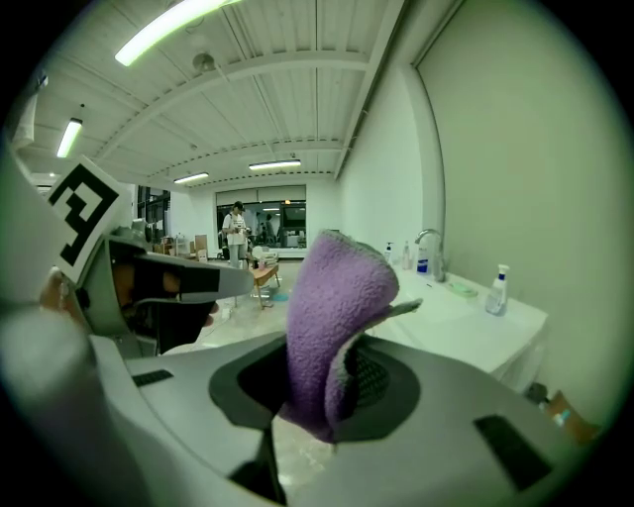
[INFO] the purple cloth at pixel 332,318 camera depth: 3 in.
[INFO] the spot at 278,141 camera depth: 101 in.
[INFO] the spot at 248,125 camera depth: 77 in.
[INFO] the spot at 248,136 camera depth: 89 in.
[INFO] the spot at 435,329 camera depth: 12 in.
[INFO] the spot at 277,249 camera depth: 189 in.
